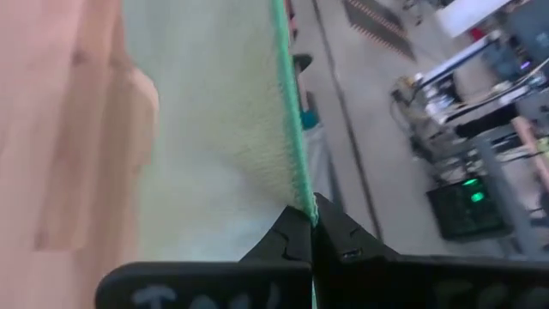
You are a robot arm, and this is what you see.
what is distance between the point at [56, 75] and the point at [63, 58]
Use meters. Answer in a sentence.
The point at [63, 58] lies at a distance from the point at [56, 75] of about 0.030 m.

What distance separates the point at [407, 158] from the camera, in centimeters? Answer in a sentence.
Along the camera's viewing axis, the point at [407, 158] is 263.3 cm out.

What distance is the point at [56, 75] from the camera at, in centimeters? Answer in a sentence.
The point at [56, 75] is at a depth of 36.5 cm.

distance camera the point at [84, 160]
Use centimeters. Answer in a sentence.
Looking through the camera, the point at [84, 160] is about 34.2 cm away.

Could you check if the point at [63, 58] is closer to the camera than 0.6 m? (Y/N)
Y

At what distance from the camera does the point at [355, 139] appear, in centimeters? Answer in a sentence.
The camera is separated from the point at [355, 139] by 227.5 cm.

